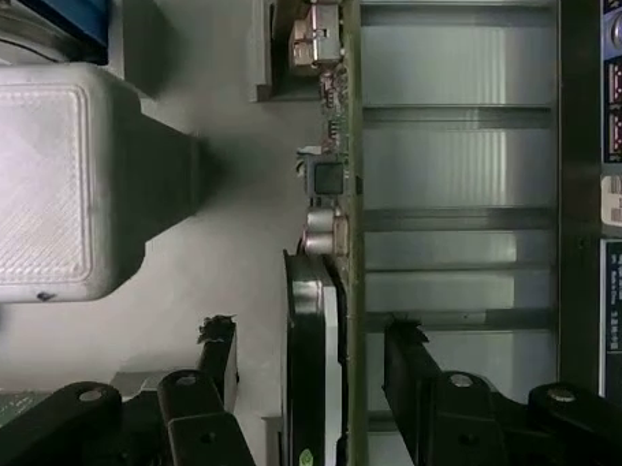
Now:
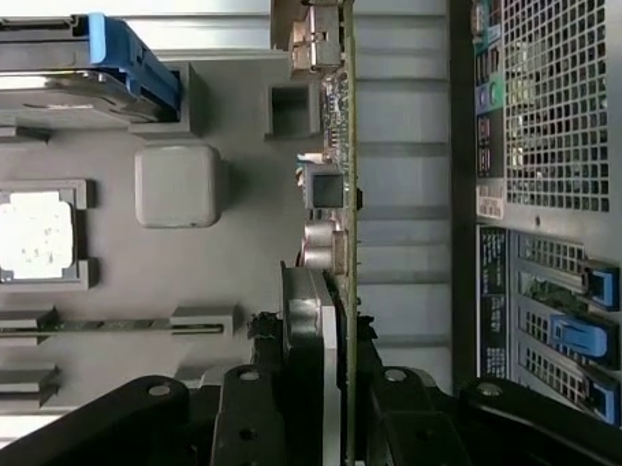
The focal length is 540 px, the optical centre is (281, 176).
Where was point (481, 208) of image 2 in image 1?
[616, 213]
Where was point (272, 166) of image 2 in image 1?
[269, 144]
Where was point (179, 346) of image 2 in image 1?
hidden
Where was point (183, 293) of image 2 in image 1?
[128, 347]
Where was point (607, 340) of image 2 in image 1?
out of view
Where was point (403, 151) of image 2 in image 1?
[478, 120]
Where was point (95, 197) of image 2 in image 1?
out of view
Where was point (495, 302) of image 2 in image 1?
out of view
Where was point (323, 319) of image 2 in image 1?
moved
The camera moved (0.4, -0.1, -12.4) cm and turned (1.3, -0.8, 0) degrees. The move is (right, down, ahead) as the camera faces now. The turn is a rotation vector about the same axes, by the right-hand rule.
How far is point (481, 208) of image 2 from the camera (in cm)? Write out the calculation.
In image 1: (616, 213)
Lens distortion: small
Without the rotation = (616, 213) rotated by (-1.3, 0.8, 0) degrees = (627, 226)
Disparity in x = 627 − 481 = 146 px
Pixels from centre = 627 − 281 = 346 px
Depth = (focal length × move right − pixels from centre × move ahead) ÷ disparity = (540 × 0.4 − 346 × (-12.4)) ÷ 146 = (216 − (-4290.4)) ÷ 146 = 4506.4 ÷ 146 = 30.9 cm
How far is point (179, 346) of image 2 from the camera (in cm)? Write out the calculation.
In image 1: hidden, so can't triangulate
Depth by eye ≈ 32.4 cm
